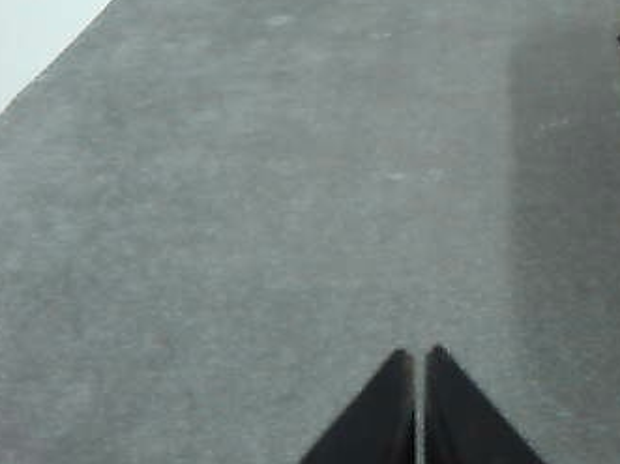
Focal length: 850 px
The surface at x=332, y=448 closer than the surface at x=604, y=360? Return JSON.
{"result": true}
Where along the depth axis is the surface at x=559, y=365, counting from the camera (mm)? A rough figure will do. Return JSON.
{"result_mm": 269}
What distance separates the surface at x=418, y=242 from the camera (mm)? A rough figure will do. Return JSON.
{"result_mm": 333}
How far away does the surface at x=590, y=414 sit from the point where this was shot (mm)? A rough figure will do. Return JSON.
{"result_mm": 252}
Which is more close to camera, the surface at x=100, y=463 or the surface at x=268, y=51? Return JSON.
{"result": "surface at x=100, y=463"}
